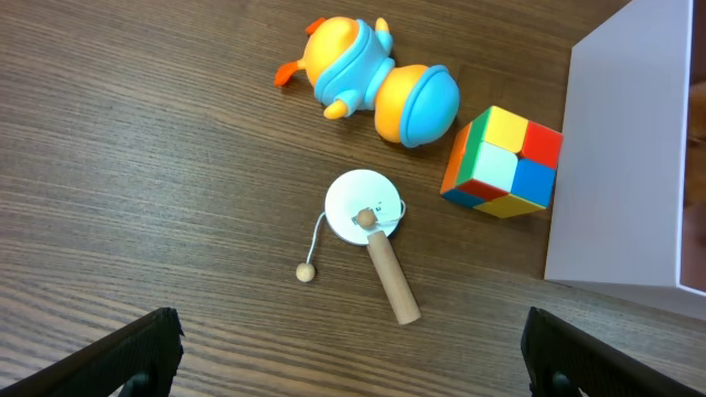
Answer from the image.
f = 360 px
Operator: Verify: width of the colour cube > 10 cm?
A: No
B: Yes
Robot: A
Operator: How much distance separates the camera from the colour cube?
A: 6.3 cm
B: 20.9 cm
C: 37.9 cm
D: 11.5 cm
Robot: B
